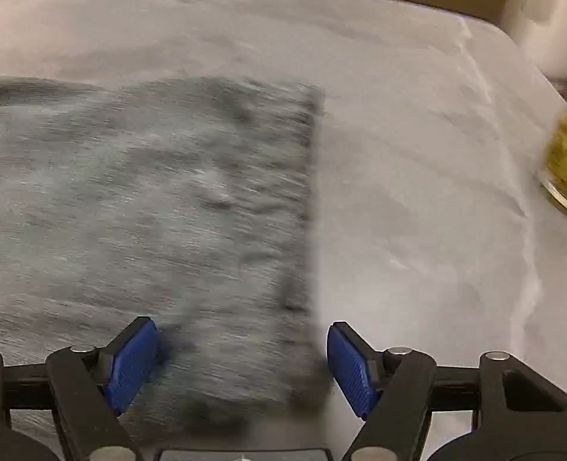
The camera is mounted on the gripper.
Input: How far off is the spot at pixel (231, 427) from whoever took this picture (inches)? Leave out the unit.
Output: 5.0
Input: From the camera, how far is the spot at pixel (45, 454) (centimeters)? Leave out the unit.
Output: 5.4
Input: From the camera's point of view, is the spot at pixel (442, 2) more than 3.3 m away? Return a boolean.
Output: False
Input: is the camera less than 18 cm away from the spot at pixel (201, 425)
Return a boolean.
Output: True
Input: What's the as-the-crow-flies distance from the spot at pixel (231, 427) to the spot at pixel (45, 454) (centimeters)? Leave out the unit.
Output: 8.1
